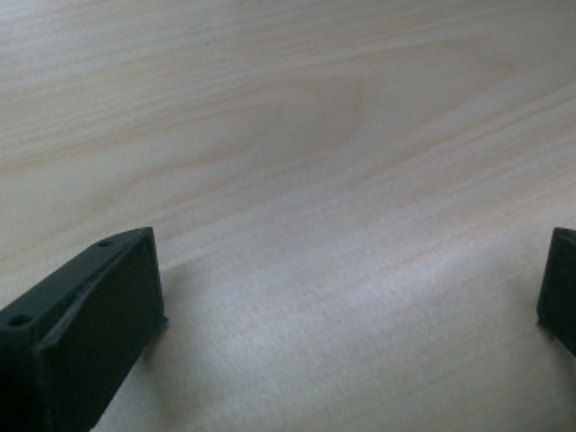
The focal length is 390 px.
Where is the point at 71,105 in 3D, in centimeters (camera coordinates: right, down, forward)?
(-7.3, -3.7, 13.6)

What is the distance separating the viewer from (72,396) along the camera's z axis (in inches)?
2.38

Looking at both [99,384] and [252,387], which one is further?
[252,387]

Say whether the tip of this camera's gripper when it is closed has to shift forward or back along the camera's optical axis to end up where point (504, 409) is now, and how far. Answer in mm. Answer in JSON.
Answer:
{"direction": "back", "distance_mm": 24}

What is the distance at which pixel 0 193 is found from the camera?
0.122 m

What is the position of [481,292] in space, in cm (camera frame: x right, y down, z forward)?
(5.2, 2.0, 10.1)

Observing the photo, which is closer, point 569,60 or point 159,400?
point 159,400

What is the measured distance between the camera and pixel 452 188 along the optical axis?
0.115 metres

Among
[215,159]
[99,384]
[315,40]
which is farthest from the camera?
[315,40]

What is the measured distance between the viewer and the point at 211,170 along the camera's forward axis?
0.122 metres

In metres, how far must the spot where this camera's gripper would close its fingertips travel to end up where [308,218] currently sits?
0.012

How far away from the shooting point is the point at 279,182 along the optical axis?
4.69 inches

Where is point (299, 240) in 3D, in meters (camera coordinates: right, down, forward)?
(0.003, 0.007, 0.111)

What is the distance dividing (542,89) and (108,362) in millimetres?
151

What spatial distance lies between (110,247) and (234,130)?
0.064m

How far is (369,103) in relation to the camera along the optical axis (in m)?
0.131

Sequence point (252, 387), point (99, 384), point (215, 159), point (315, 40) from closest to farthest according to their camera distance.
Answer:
point (99, 384), point (252, 387), point (215, 159), point (315, 40)

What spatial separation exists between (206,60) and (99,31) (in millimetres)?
44

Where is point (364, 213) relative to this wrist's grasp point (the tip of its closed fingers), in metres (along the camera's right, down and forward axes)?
(0.006, -0.008, 0.000)

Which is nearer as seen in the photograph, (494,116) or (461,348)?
(461,348)

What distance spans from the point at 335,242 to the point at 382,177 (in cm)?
2.6

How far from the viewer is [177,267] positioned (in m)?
0.109

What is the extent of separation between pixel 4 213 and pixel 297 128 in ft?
0.299

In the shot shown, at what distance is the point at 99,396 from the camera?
6.7cm

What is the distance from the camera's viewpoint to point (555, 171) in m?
0.116

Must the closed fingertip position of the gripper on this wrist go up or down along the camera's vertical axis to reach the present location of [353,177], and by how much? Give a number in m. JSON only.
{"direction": "up", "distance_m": 0.019}

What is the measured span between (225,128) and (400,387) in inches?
3.62
